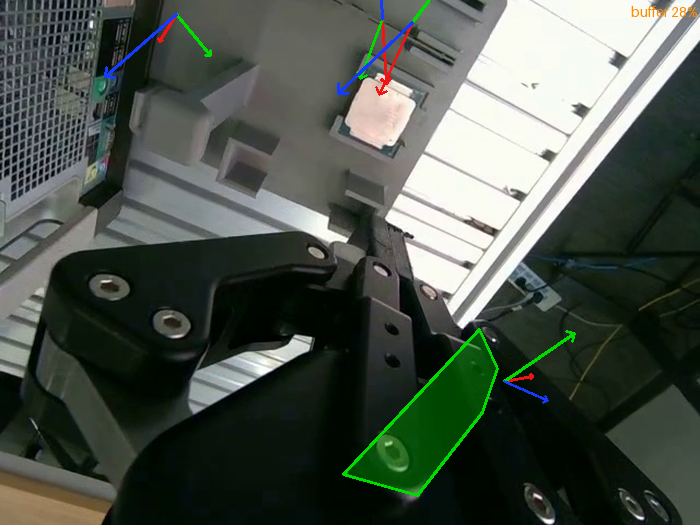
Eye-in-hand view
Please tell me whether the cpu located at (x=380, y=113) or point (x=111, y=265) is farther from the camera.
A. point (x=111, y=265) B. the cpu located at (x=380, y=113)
B
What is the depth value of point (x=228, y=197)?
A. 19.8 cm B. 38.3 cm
B
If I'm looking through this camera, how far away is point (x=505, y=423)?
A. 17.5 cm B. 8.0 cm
B
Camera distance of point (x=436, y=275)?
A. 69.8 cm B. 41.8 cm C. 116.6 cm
B
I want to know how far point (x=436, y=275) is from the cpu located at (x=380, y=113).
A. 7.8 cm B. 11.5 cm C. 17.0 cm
C
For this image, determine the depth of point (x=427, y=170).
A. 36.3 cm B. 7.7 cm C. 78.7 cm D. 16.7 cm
A
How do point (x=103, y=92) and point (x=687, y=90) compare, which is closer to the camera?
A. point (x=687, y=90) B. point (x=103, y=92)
B
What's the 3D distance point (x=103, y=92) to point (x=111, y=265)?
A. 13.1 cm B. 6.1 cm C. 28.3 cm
C
